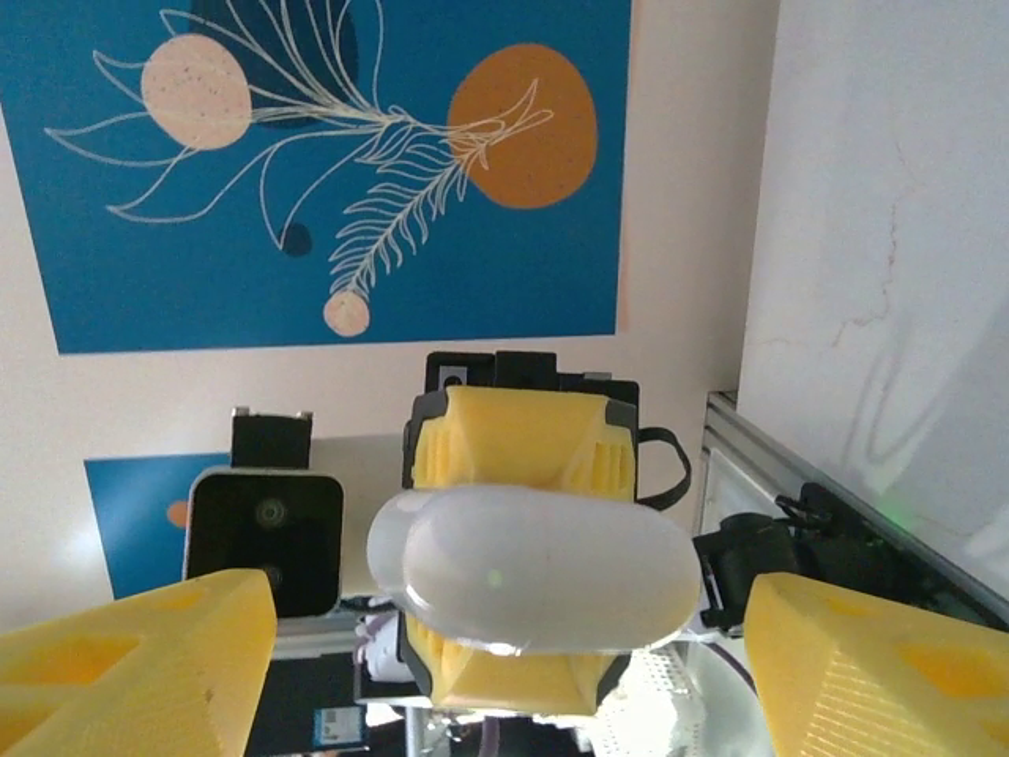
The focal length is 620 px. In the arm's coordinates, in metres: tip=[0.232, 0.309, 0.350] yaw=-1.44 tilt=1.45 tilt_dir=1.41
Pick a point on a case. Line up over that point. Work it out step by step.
Case: pixel (536, 568)
Where the gripper would land: (510, 599)
Offset right in the image ≈ 0.005 m
Offset up in the image ≈ 0.007 m
Image right, in the arm's axes = (cos(yaw), sin(yaw)) = (cos(-1.44), sin(-1.44)) = (0.130, -0.991)
Image up, in the arm's axes = (-sin(yaw), cos(yaw)) = (0.991, 0.130)
Move = offset right × image right + offset up × image up = 0.005 × (0.130, -0.991) + 0.007 × (0.991, 0.130) = (0.008, -0.004) m
Target = tip + move = (0.232, 0.309) + (0.008, -0.004) = (0.240, 0.305) m
Length of the move = √(0.008² + (-0.004)²) = 0.009 m
Lined up to begin with (within 0.02 m)? 0.009 < 0.02, so yes
